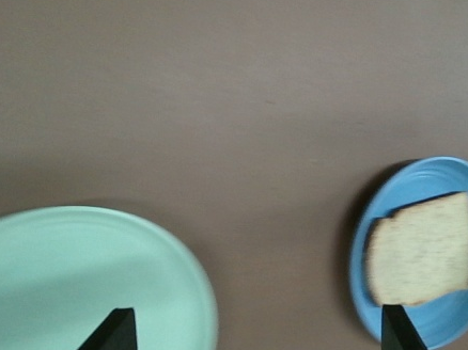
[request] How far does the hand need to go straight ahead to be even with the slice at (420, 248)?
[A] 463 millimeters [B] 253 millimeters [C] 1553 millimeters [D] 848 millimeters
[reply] B
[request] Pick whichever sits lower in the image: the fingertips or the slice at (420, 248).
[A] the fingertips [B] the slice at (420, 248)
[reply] A
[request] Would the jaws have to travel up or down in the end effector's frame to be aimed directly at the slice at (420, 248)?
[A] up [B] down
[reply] B
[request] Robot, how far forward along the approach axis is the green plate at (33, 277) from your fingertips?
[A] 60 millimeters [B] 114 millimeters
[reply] B
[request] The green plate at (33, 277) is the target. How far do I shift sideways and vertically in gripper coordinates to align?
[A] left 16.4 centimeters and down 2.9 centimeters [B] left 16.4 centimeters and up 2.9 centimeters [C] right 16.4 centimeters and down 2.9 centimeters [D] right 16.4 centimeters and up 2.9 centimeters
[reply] A
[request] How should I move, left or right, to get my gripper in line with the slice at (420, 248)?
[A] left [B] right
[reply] B
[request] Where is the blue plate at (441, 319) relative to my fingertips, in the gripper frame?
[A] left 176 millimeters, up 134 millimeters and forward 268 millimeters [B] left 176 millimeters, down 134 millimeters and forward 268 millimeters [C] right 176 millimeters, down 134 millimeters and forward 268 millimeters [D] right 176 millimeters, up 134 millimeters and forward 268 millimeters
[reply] C
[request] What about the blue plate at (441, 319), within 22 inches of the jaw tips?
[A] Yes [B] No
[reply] A
